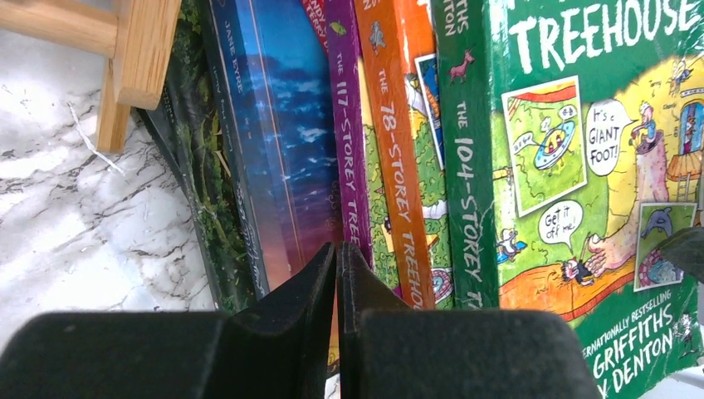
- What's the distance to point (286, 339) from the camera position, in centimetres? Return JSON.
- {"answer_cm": 6.2}
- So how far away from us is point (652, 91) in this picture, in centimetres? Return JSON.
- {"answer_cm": 14.1}
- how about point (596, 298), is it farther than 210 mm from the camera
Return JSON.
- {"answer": false}
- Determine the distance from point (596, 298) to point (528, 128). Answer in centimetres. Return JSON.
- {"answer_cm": 7.6}
